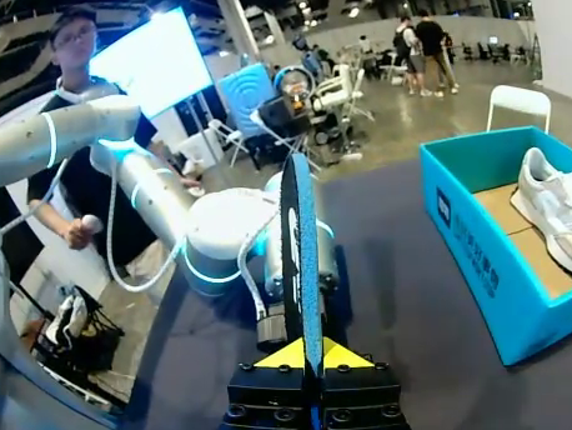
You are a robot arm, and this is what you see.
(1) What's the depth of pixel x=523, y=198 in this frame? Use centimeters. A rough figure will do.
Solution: 34
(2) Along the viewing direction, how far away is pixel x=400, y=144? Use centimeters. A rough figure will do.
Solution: 260
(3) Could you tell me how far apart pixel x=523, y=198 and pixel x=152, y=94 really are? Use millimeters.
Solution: 1857
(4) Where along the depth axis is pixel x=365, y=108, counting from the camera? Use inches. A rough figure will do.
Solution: 161
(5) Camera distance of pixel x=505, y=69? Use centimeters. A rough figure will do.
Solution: 389
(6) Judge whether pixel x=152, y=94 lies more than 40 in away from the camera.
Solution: Yes.
